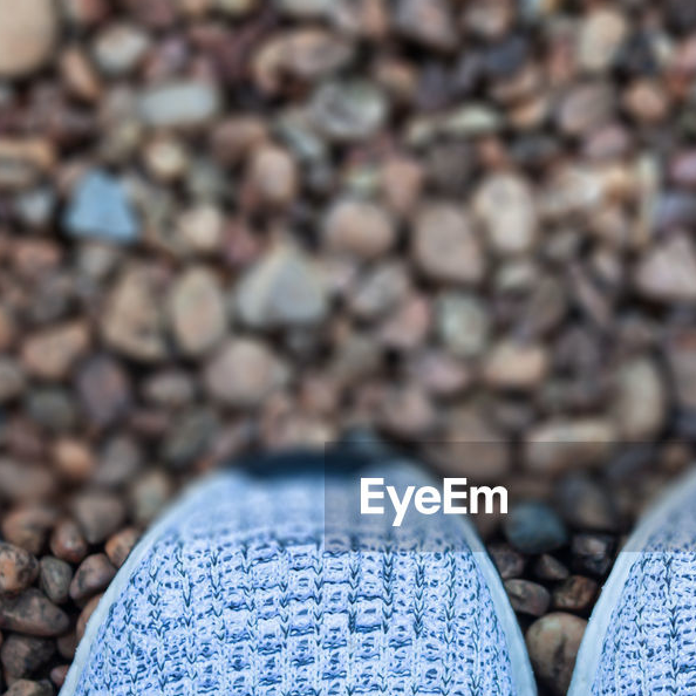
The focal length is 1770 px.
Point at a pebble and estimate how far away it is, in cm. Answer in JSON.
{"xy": [281, 291], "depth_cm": 41.1}
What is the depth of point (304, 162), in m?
0.413
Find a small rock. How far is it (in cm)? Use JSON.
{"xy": [135, 318], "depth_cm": 41.1}
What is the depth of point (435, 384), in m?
0.411
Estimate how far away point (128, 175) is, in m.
0.413
